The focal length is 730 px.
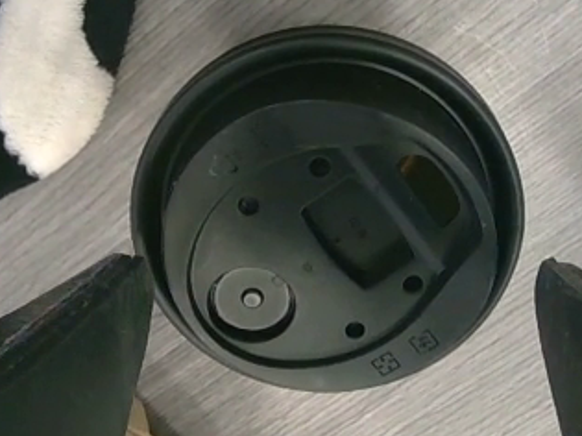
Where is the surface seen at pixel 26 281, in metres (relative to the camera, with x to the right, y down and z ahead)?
(-0.097, 0.023, 0.280)

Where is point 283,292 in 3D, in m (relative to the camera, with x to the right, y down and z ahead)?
(-0.001, 0.016, 0.161)

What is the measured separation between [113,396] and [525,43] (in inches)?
6.81

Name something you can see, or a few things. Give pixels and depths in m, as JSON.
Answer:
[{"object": "takeout coffee", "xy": [326, 209], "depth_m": 0.152}]

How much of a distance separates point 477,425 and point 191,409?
0.118 m

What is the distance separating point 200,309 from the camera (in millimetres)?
162

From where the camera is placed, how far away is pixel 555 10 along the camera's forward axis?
0.228 meters

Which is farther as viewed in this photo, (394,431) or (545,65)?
(394,431)

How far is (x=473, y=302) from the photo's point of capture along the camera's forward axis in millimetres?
155

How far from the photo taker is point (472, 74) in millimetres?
239

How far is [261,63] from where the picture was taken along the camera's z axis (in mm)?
148

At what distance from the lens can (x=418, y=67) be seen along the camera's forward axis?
0.146 meters

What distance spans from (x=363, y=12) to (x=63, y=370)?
161 mm

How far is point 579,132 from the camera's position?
245 millimetres

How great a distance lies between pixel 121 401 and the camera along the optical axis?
0.137 metres

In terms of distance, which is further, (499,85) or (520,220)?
(499,85)

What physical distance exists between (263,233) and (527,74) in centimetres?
13.1
